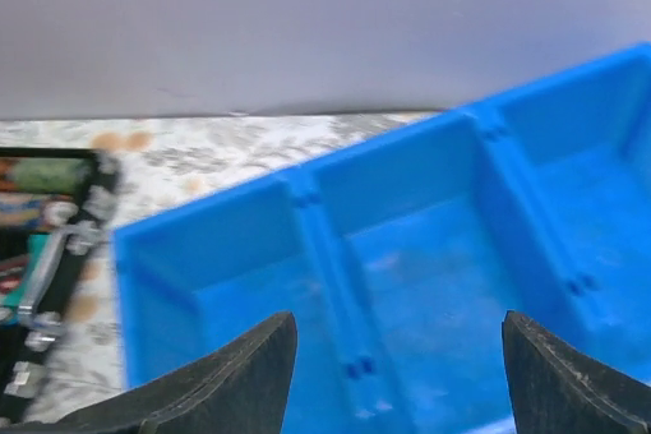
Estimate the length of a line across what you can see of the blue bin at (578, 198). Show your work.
True size ≈ 24.6 cm
Edges: (402, 127), (513, 433)
Apparent size = sqrt((513 - 402)^2 + (433 - 127)^2) = 326 px
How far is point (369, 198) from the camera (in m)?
0.444
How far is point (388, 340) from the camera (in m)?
0.434
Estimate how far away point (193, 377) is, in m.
0.094
